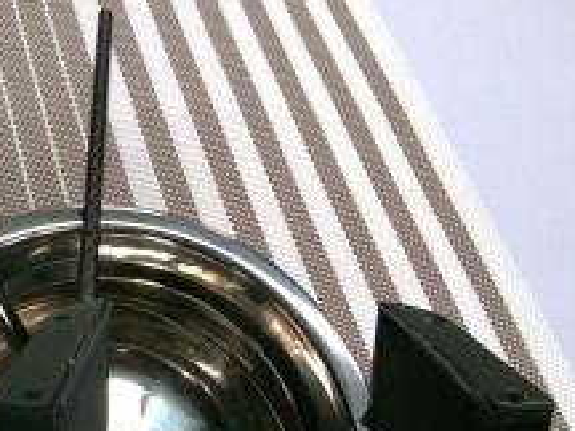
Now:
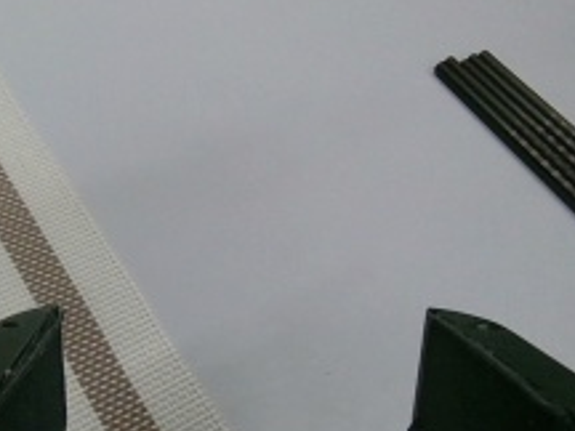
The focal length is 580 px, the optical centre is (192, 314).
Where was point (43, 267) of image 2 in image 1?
[477, 269]
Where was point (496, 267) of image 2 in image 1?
out of view
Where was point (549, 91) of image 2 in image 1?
out of view
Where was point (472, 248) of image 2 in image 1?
out of view
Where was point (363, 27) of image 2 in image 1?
out of view
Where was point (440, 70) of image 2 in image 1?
out of view
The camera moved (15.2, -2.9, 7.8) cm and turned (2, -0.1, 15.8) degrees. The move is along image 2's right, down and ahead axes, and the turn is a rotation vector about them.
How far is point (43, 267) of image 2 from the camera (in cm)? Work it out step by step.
In image 1: (477, 269)
Lens distortion: small
With the camera's turn undone = (477, 269) rotated by (-2, 0.1, -15.8) degrees = (457, 213)
Disparity in x = 457 - 43 = 414 px
Pixels from centre = 457 - 192 = 265 px
Depth = (focal length · move right - pixels from centre · move ahead) / disparity = (580 · 15.2 - 265 · 7.8) / 414 = (8816 - 2067) / 414 = 6749 / 414 = 16.3 cm
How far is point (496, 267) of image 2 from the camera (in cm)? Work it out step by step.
In image 1: out of view, so can't triangulate
Estimated depth ≈ 17.3 cm
